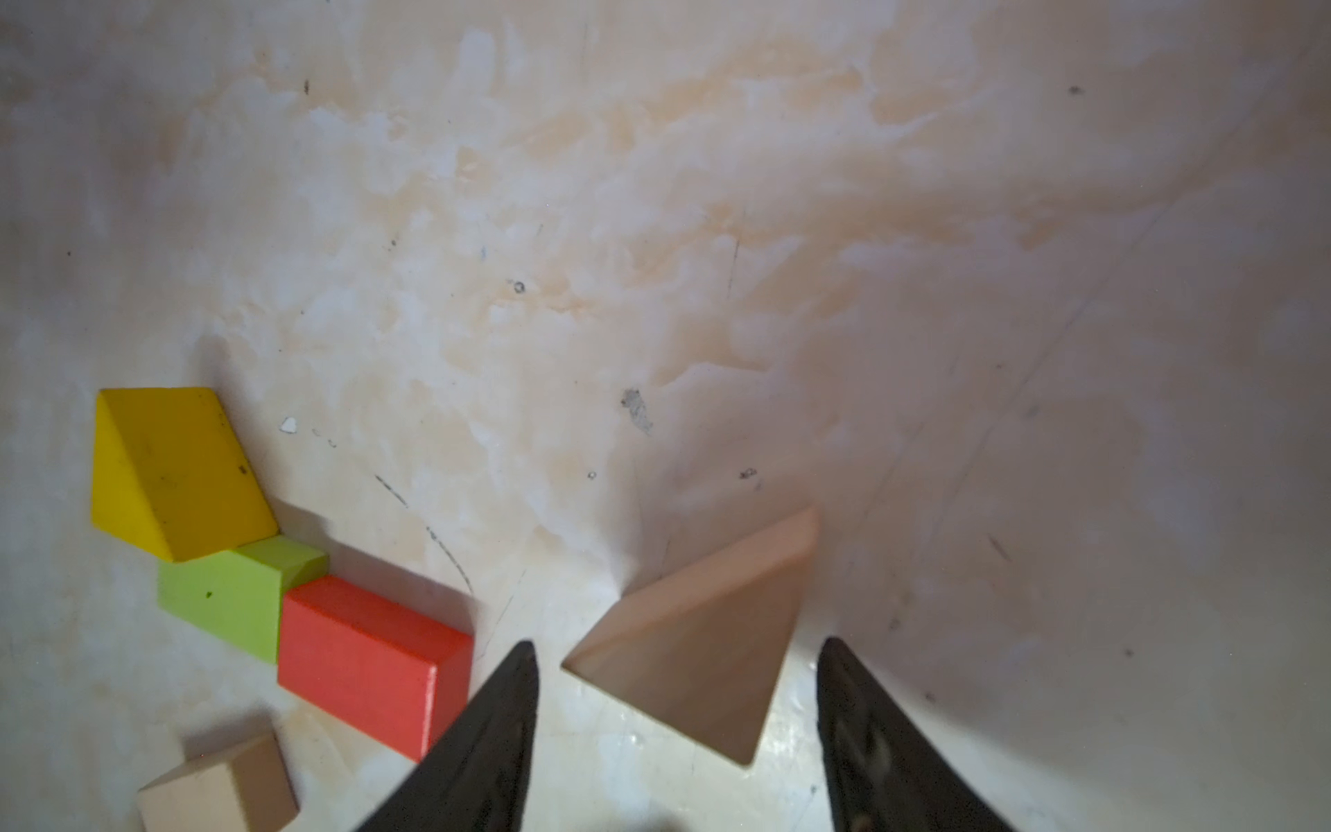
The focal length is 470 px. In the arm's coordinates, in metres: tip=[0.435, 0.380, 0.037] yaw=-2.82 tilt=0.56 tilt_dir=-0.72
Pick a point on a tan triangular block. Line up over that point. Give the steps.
Tan triangular block: at (704, 649)
Where the gripper would land: (670, 676)
Offset right in the picture ≈ 0.009 m
Offset up in the picture ≈ 0.011 m
Picture right, in the arm's axes = (cos(yaw), sin(yaw)) = (cos(-2.82), sin(-2.82)) = (-0.949, -0.316)
Picture up, in the arm's axes = (-sin(yaw), cos(yaw)) = (0.316, -0.949)
Move = offset right * picture right + offset up * picture up = 0.009 * (-0.949, -0.316) + 0.011 * (0.316, -0.949) = (-0.005, -0.013) m
New position = tip + move = (0.435, 0.380) + (-0.005, -0.013) = (0.430, 0.367) m
Length of the move = sqrt((-0.005)^2 + (-0.013)^2) = 0.014 m
Lined up before moving (within 0.02 m)? 0.014 < 0.02, so yes
